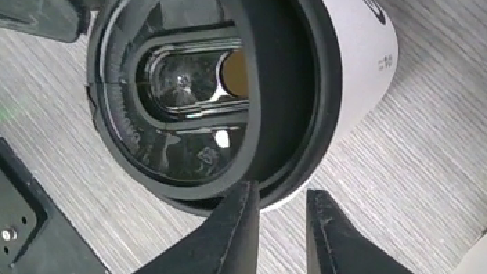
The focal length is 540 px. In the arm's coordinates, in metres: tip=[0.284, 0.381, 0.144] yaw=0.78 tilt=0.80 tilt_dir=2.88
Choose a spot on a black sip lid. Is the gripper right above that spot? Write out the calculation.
Black sip lid: at (215, 74)
Spot straight below the gripper: (294, 192)
Offset right in the image ≈ -0.023 m
Offset up in the image ≈ 0.034 m
Image right, in the arm's axes = (cos(yaw), sin(yaw)) = (cos(0.78), sin(0.78)) = (0.711, 0.703)
Image up, in the arm's axes = (-sin(yaw), cos(yaw)) = (-0.703, 0.711)
Move = offset right * image right + offset up * image up = -0.023 * (0.711, 0.703) + 0.034 * (-0.703, 0.711) = (-0.040, 0.008) m
Goal = tip + move = (0.284, 0.381) + (-0.040, 0.008) = (0.244, 0.389) m
Length of the move = sqrt((-0.040)^2 + 0.008^2) = 0.041 m
Lined up (within 0.02 m)? 0.041 >= 0.02, so no
